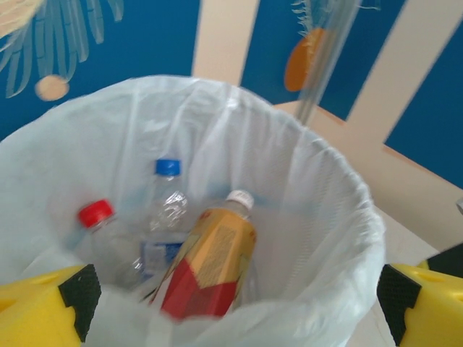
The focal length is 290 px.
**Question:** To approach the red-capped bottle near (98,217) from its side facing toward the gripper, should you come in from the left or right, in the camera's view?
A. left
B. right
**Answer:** B

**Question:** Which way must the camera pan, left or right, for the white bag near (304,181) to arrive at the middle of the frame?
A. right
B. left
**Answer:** A

